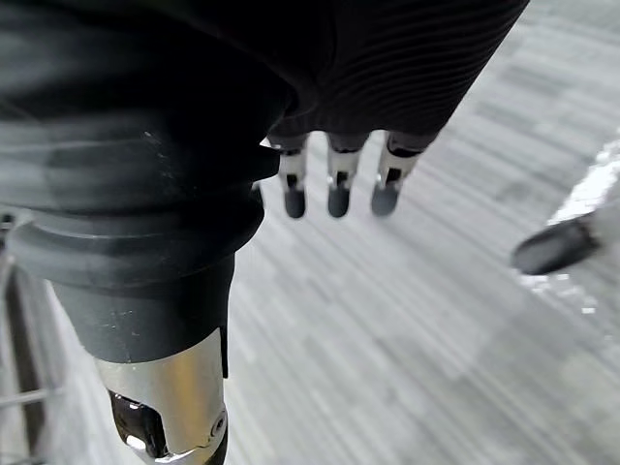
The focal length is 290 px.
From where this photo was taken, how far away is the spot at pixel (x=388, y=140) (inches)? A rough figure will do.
4 inches.
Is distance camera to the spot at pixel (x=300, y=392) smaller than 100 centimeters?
Yes.
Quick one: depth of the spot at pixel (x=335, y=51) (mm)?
52 millimeters.
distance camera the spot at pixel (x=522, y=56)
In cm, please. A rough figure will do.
54 centimeters.
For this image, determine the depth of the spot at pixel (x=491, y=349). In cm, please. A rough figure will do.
52 centimeters.
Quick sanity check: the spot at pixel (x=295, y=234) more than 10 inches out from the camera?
Yes.
